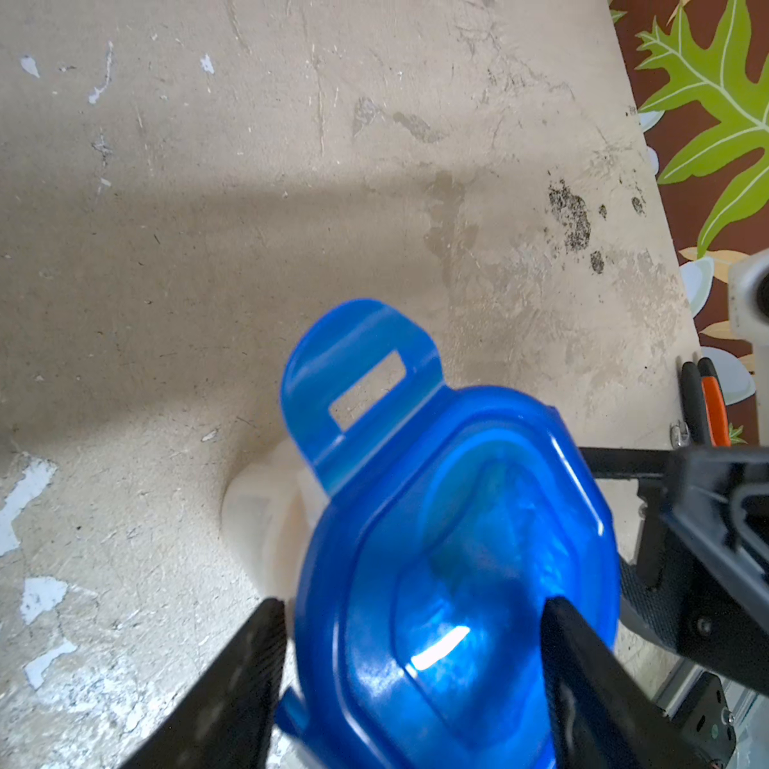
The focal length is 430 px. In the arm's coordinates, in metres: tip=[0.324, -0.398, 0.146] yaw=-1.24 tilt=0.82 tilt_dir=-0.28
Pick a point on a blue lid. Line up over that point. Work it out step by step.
Blue lid: at (500, 479)
Spot straight below the gripper: (419, 624)
Offset right in the image ≈ 0.015 m
Offset up in the image ≈ 0.029 m
Image right, in the arm's axes = (cos(yaw), sin(yaw)) = (cos(-1.24), sin(-1.24)) = (0.325, -0.946)
Image up, in the arm's axes = (-sin(yaw), cos(yaw)) = (0.946, 0.325)
Move = offset right * image right + offset up * image up = 0.015 * (0.325, -0.946) + 0.029 * (0.946, 0.325) = (0.032, -0.005) m
Goal = tip + move = (0.324, -0.398) + (0.032, -0.005) = (0.356, -0.403) m
Distance to move = sqrt(0.032^2 + (-0.005)^2) = 0.032 m
Lined up before the move (within 0.02 m)? 0.032 >= 0.02, so no
